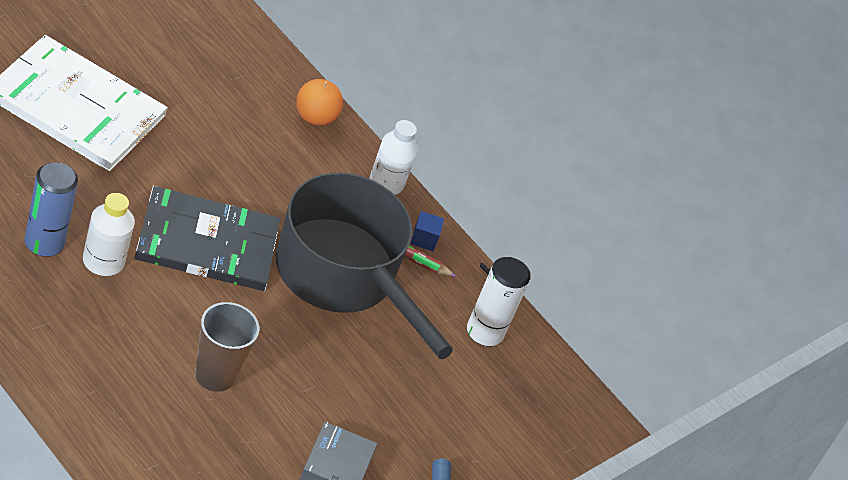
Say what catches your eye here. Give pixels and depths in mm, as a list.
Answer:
- bottle (109, 236): 2873 mm
- cube (427, 231): 3082 mm

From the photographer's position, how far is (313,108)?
316.8 centimetres

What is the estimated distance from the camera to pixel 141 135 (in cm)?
310.3

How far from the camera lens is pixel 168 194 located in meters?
3.030

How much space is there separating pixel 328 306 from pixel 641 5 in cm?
214.5

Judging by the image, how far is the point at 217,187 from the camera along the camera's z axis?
3084 millimetres

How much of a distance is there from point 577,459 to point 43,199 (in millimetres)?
771

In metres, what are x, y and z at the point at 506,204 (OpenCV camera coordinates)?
(0.164, -0.071, 4.439)

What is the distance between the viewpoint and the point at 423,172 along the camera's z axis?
14.562ft

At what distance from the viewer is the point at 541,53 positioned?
4.759 meters

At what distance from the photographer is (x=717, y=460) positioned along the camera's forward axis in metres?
2.447

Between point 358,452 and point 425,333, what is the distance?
0.176m

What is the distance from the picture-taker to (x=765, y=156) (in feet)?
15.506

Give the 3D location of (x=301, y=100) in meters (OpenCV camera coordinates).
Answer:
(-0.174, -0.199, 3.177)

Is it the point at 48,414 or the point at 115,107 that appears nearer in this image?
the point at 48,414

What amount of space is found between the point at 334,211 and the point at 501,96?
1.606 metres

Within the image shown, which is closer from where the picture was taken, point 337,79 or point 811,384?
point 811,384
